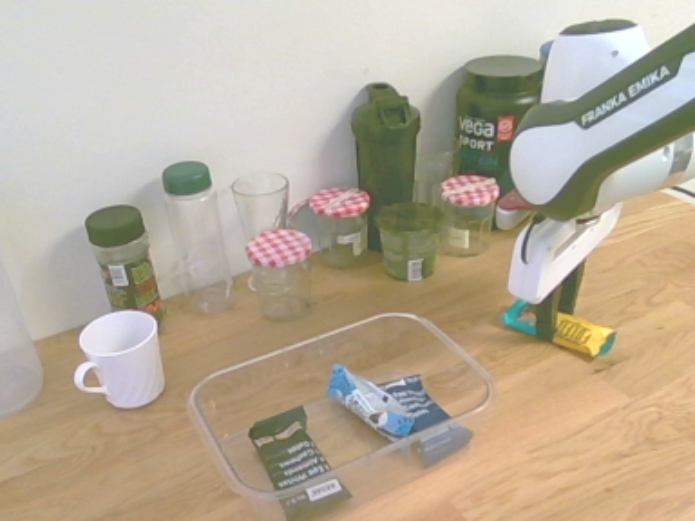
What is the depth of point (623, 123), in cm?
50.6
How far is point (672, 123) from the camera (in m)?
0.47
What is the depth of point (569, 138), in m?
0.55
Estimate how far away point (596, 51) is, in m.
0.62
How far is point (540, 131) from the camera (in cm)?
57.4
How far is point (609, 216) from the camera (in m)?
0.81
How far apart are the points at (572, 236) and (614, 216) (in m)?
0.10
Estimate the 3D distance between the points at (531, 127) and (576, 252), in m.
0.23
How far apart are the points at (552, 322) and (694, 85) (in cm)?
38.8
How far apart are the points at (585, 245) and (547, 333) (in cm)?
11.2
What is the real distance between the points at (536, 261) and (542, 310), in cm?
11.9
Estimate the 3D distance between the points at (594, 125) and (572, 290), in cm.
33.6
